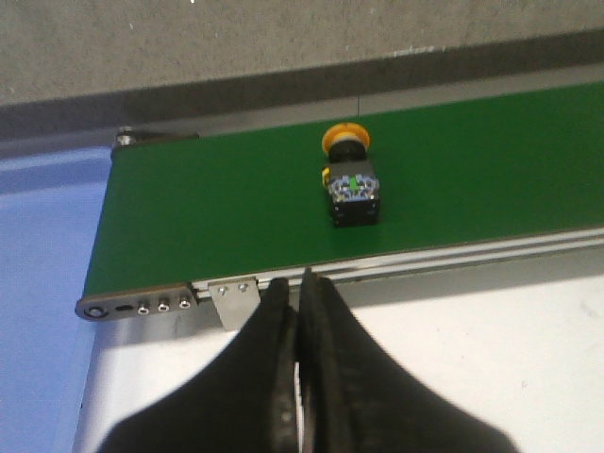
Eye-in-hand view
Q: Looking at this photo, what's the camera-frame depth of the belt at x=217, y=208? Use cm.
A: 36.3 cm
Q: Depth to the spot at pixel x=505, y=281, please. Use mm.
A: 378 mm
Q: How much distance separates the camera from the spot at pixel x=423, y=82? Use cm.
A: 45.8 cm
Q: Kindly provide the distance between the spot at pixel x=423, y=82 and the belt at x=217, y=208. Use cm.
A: 24.2 cm
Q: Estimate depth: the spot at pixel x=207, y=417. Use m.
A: 0.061 m
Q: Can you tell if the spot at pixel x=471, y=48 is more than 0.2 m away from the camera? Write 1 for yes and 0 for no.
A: 1
